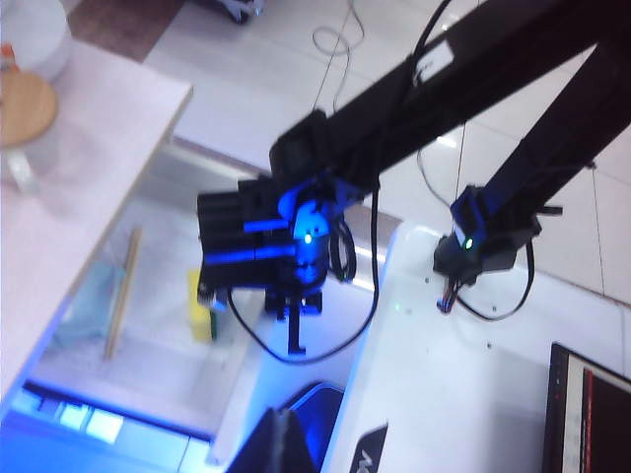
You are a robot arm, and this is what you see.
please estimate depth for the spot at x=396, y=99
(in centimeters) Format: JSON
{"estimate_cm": 27.2}

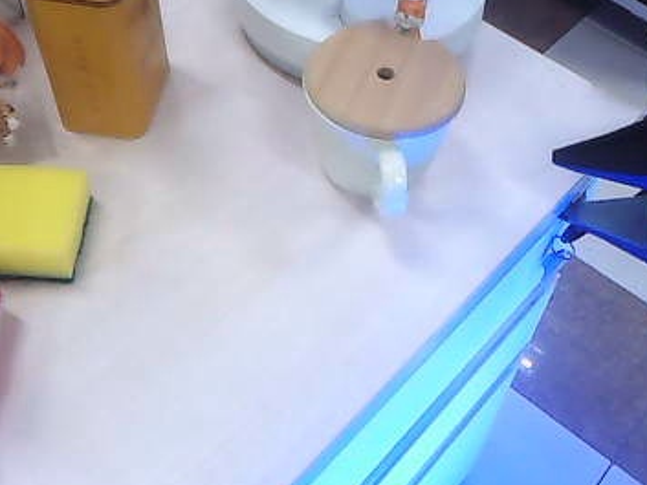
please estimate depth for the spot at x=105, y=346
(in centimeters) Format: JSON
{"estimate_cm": 50.0}

